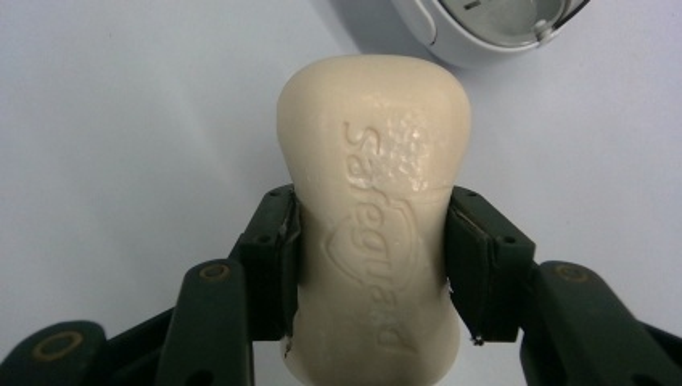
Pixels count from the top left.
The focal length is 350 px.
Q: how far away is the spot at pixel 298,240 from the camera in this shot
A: 7.8 cm
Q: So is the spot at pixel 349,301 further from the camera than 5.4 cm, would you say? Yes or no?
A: Yes
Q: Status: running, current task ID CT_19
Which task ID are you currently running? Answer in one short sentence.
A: The current task ID is CT_19.
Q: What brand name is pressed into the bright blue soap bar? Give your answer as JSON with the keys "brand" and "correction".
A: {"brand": "Safeguard", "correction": "The soap bar is cream, not bright blue."}
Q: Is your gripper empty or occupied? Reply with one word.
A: Occupied
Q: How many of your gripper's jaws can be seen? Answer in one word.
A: Two
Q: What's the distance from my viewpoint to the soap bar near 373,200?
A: 7.0 cm
